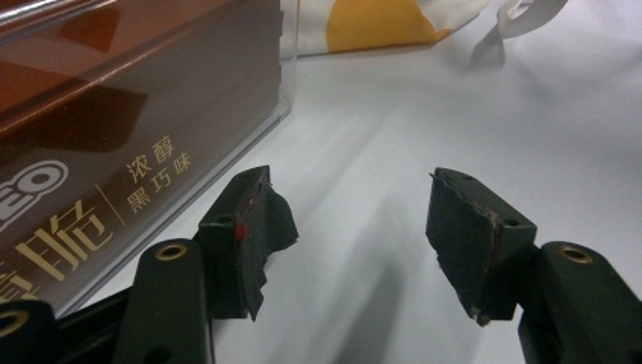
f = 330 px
Q: checking depth order, the brown box at pixel (114, 114) or the spot at (620, 334) nearer the camera?
A: The spot at (620, 334) is closer to the camera.
Q: I'm trying to figure out if the spot at (568, 150) or the spot at (382, 234) is closer to the camera. Which?
A: Going with the spot at (382, 234).
Q: Could you estimate how far the spot at (402, 78) is from the camera?
A: It's about 0.196 metres away.
Q: what depth is the spot at (497, 117) at
A: Approximately 0.185 metres.
